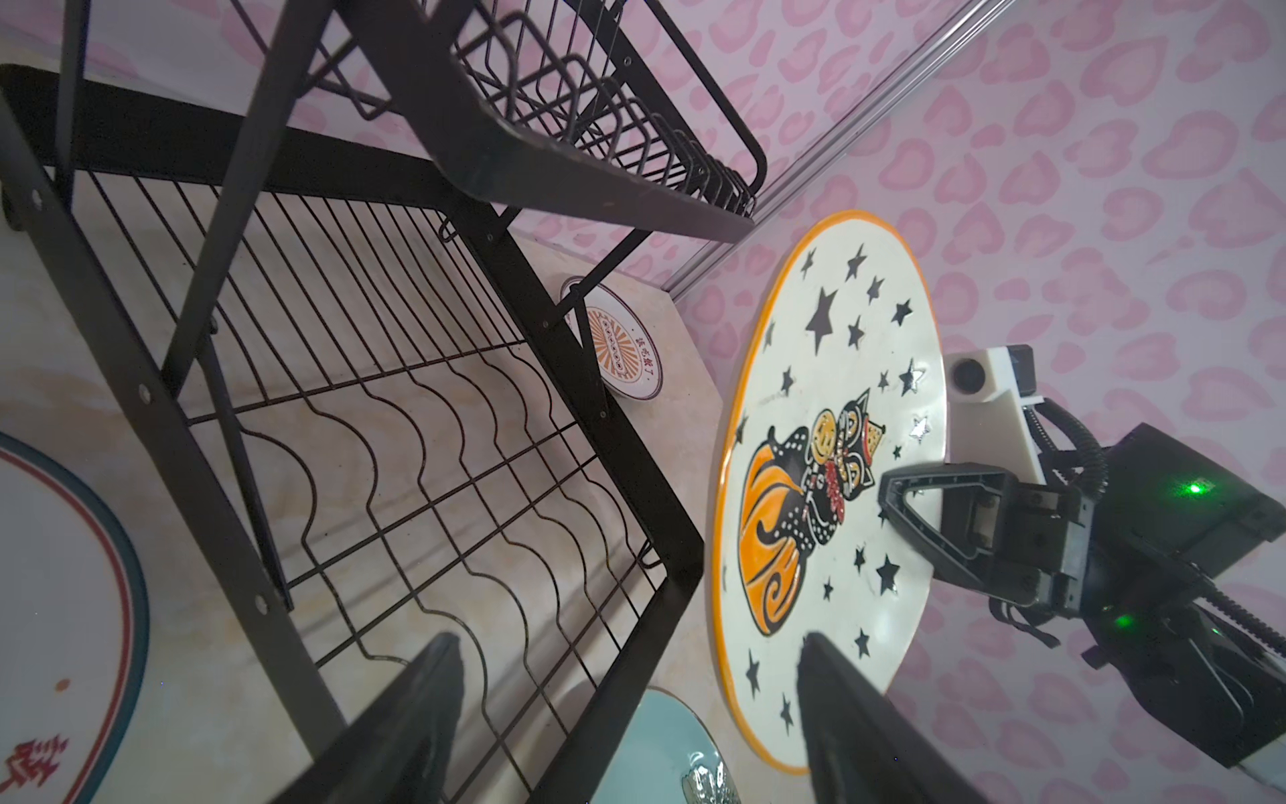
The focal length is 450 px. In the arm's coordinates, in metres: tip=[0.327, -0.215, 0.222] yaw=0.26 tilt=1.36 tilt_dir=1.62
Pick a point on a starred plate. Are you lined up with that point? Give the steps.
Starred plate: at (837, 411)
Where the gripper would land, going straight down: (303, 792)
Error right in the picture ≈ 0.102 m
Error up in the picture ≈ 0.112 m
Picture right, in the arm's axes = (cos(yaw), sin(yaw)) = (cos(0.26), sin(0.26)) = (0.966, 0.257)
Picture up, in the arm's axes = (-sin(yaw), cos(yaw)) = (-0.257, 0.966)
Move = error right × picture right + error up × picture up = 0.102 × (0.966, 0.257) + 0.112 × (-0.257, 0.966) = (0.070, 0.134) m
New position = tip + move = (0.327, -0.215) + (0.070, 0.134) = (0.397, -0.081) m
Length of the move = √(0.070² + 0.134²) = 0.151 m
Lined up (within 0.02 m)? 0.151 ≥ 0.02, so no
